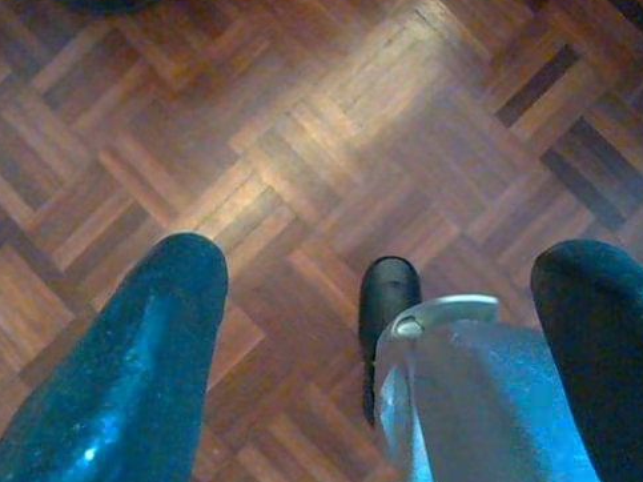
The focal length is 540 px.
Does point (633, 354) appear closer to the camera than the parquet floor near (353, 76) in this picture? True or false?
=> true
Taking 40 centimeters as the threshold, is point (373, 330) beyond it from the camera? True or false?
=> true
